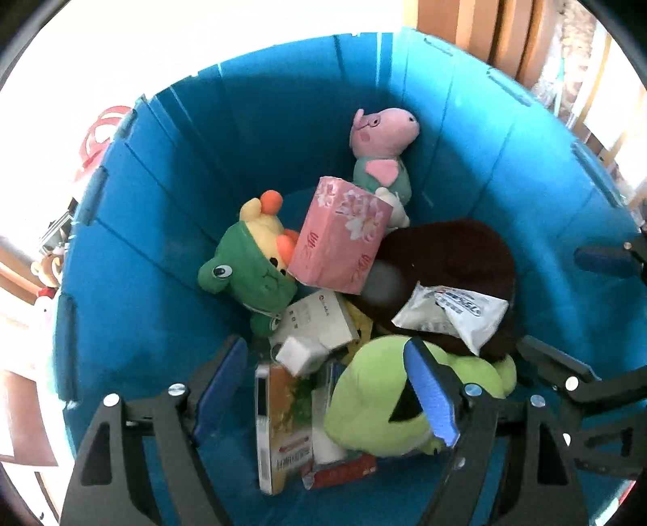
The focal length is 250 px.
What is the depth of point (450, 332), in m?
0.23
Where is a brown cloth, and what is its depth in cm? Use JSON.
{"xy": [461, 254], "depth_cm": 24.0}
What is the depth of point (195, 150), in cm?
30.6
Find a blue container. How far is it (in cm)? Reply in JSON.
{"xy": [259, 121], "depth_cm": 30.7}
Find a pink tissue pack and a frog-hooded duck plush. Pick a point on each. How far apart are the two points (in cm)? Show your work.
Pink tissue pack: at (342, 232), depth ≈ 25.6 cm
Frog-hooded duck plush: at (254, 251), depth ≈ 25.6 cm
Gap across the image ≈ 9.4 cm
Depth gap = 25.6 - 25.6 = 0.0 cm
Total distance = sqrt(gap across the image^2 + depth gap^2) = sqrt(9.4^2 + 0.0^2) = 9.4 cm
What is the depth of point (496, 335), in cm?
19.3
